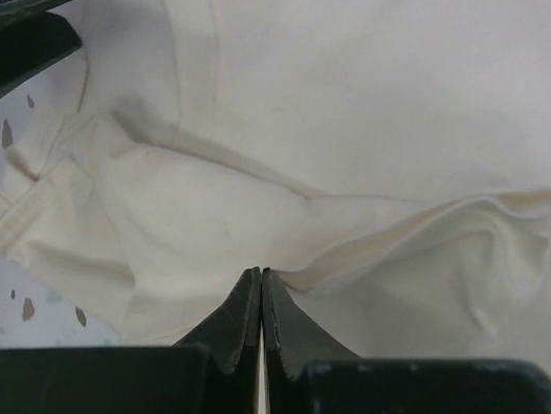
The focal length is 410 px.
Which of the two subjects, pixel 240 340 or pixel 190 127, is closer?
pixel 240 340

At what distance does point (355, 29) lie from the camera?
16.0cm

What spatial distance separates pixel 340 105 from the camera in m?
0.167

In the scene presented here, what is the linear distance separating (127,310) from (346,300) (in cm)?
11.5

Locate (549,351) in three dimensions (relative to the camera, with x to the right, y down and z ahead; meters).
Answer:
(0.098, 0.052, 0.146)

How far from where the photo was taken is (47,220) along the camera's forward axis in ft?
0.795

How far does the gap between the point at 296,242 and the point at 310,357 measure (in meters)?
0.099

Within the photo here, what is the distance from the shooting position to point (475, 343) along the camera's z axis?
0.156 metres

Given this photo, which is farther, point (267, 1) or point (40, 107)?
point (40, 107)

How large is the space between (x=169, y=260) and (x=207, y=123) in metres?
0.066

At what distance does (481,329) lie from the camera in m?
0.154

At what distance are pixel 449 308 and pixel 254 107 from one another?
4.55 inches

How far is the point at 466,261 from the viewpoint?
0.504ft

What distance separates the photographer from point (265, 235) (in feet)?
0.564

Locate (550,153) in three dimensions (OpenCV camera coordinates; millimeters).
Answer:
(91, -18, 139)

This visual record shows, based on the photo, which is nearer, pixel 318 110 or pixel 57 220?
pixel 318 110

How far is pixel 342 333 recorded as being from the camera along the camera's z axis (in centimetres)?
17.6

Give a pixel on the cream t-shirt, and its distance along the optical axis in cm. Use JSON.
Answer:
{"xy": [393, 99], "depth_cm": 15.8}
